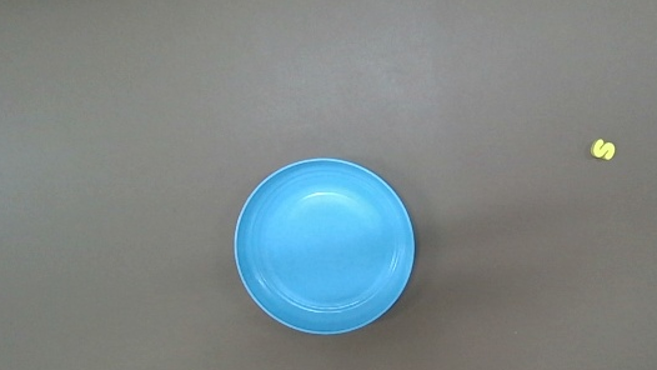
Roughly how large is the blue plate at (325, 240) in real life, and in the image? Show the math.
Actual size ≈ 19.8 cm
Opposite edges: (235, 246), (414, 246)
Apparent size = 414 − 235 = 179 px
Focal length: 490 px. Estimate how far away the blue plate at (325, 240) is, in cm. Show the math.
Distance from the camera = focal length × actual size / apparent size = 490 × 19.8 / 179 = 54.2 cm
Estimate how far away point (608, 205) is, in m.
0.558
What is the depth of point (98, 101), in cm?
53.4
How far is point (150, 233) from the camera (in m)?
0.552
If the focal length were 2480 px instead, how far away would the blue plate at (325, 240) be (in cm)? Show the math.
Distance from the camera = focal length × actual size / apparent size = 2480 × 19.8 / 179 = 274.3 cm
